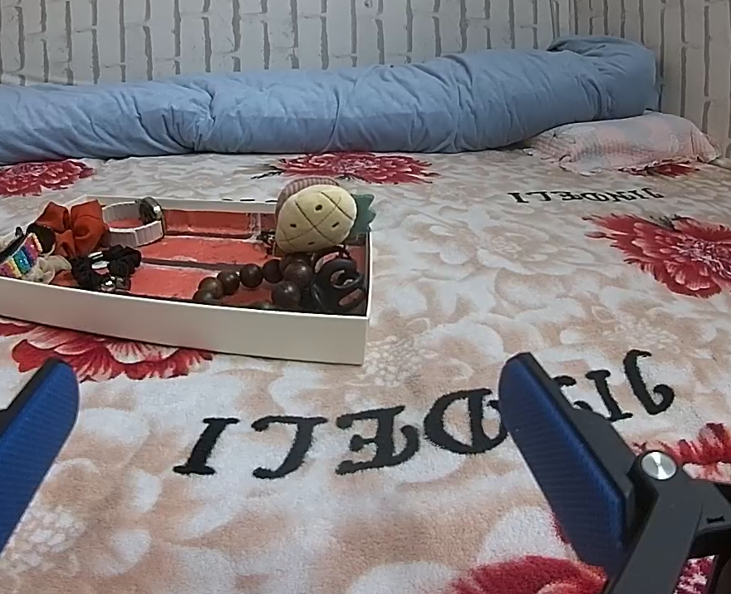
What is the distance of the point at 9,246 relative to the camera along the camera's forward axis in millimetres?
353

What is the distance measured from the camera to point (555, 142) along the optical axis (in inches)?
36.84

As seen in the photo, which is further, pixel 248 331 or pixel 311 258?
pixel 311 258

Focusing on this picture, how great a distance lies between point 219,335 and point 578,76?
0.94 m

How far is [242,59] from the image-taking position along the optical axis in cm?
124.5

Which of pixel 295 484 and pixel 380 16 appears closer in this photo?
pixel 295 484

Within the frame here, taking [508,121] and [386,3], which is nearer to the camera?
[508,121]

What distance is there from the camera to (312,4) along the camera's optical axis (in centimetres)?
121.3

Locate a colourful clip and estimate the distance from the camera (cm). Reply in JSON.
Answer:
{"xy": [16, 262], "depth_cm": 33.8}

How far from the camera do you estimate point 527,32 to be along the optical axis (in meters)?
1.34

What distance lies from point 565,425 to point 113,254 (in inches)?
16.39

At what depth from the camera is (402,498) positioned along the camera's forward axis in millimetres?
218

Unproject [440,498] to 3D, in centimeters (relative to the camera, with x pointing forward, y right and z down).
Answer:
(21.8, 3.6, 9.1)

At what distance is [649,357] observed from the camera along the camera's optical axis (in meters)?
0.32

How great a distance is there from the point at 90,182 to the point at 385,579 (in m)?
0.75

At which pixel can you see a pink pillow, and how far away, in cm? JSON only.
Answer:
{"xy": [625, 144], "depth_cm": 90.0}

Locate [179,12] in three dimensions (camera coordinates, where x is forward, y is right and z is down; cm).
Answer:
(115.4, -48.6, -75.7)

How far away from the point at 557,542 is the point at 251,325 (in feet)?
0.71

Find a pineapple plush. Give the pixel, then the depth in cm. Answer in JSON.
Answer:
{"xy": [313, 220], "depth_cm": 34.3}

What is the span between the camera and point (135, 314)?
31.4 centimetres
